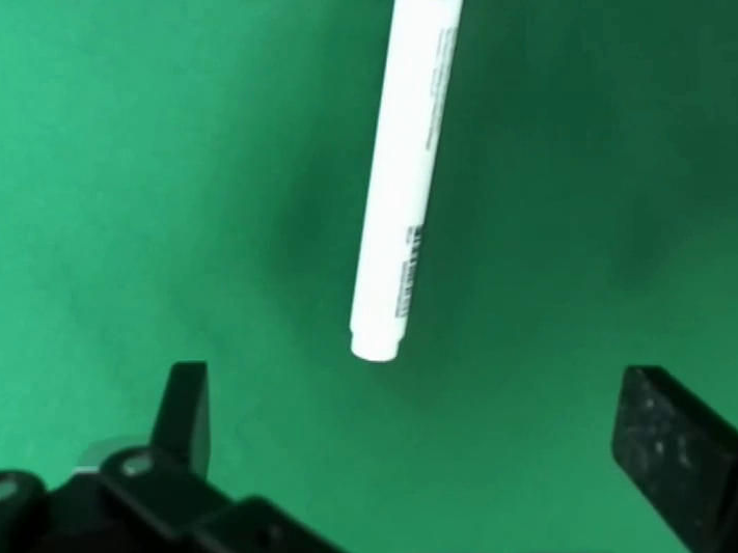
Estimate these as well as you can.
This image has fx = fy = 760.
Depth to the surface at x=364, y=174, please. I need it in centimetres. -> 20.6cm
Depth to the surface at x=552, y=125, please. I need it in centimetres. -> 20.6cm
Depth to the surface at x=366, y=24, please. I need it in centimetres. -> 19.4cm
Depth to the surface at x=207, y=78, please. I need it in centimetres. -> 19.5cm
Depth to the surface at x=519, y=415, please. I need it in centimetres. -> 23.2cm
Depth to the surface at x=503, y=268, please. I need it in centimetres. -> 21.7cm
